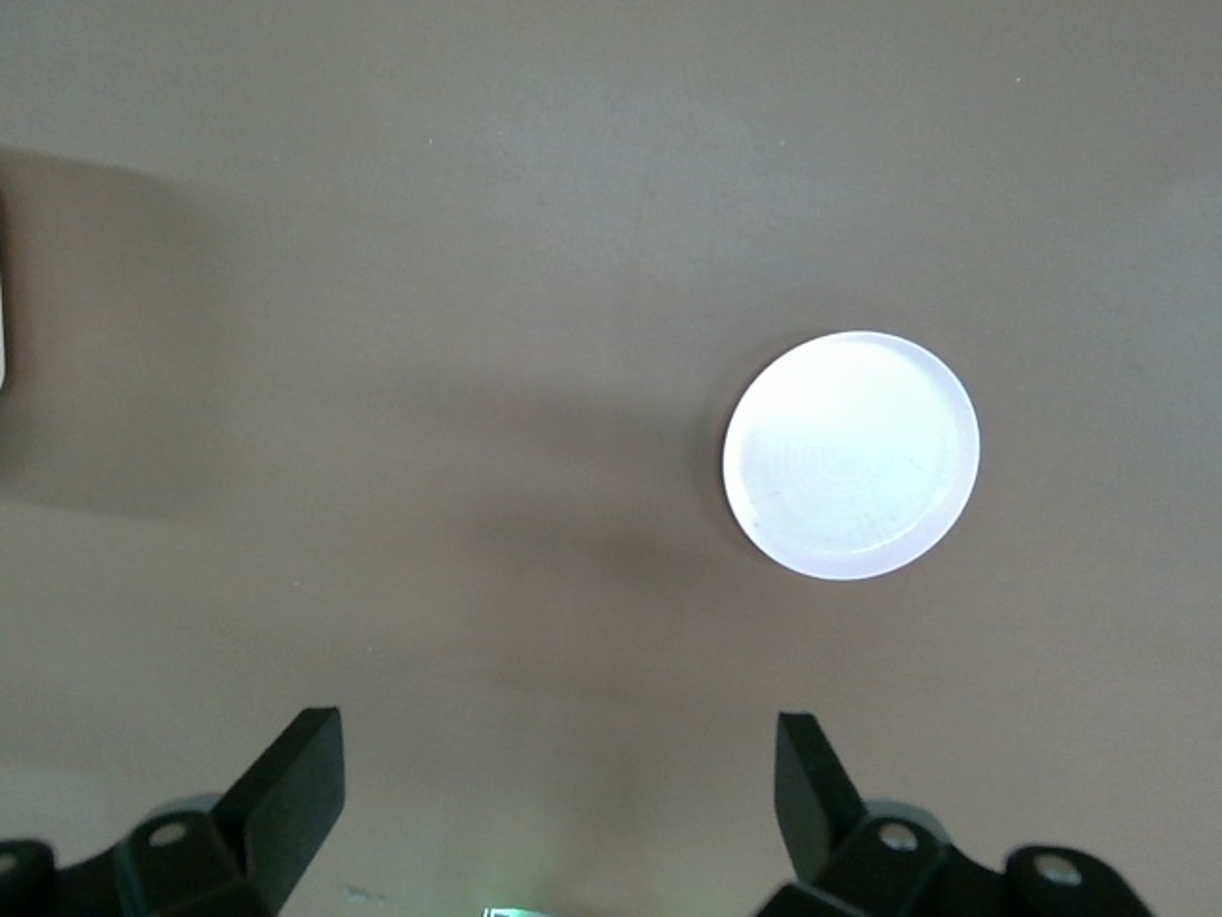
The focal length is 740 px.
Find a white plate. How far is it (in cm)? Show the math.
Position in the image: (850, 459)
Endpoints: (724, 455), (978, 455)
Size in the image = 978 - 724 = 254 px
Real size ≈ 18.6 cm
Depth = focal length × real size / size in the image = 740 × 18.6 / 254 = 54.2 cm
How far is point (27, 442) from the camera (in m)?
0.56
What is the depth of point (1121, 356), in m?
0.53
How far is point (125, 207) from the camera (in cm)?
51.5
